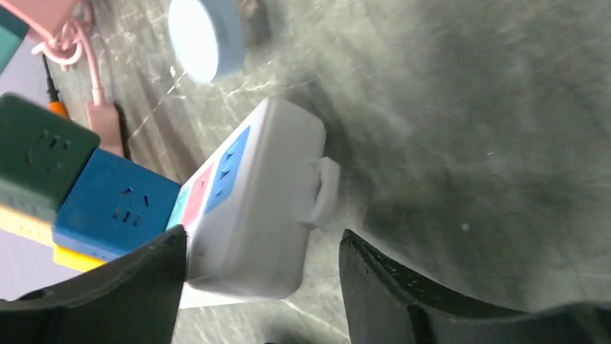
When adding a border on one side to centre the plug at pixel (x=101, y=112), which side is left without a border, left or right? right
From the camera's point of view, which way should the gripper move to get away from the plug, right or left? right
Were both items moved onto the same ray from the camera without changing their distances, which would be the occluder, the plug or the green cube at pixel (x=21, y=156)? the green cube
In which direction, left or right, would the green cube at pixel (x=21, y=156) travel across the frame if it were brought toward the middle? right
